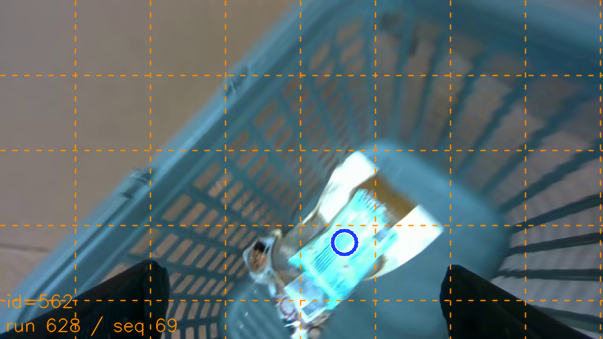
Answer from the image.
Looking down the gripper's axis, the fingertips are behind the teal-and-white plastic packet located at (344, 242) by 232 mm.
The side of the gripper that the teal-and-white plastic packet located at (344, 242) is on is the right.
